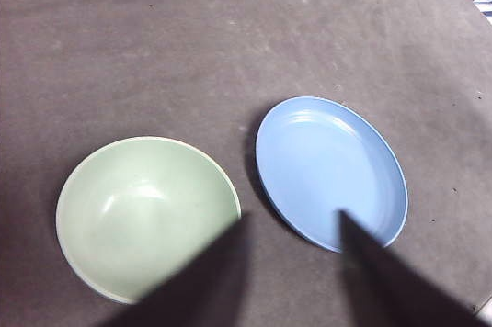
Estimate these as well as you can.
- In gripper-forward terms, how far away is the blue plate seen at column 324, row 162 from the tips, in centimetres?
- about 34.4 centimetres
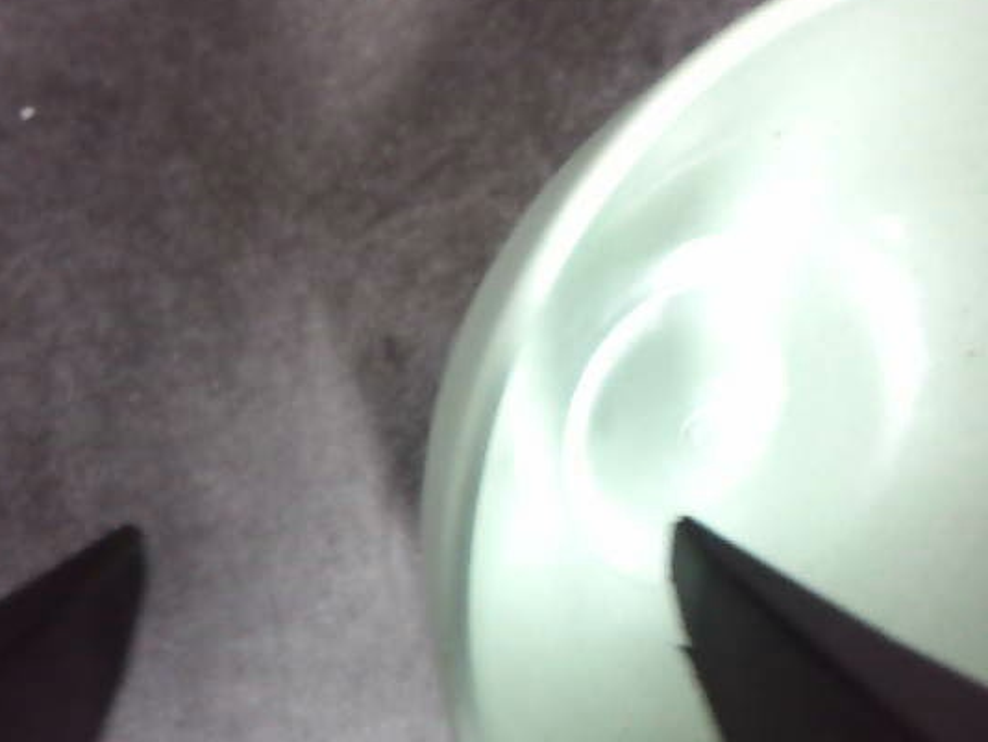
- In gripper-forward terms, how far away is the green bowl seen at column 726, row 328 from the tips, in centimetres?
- about 3.3 centimetres
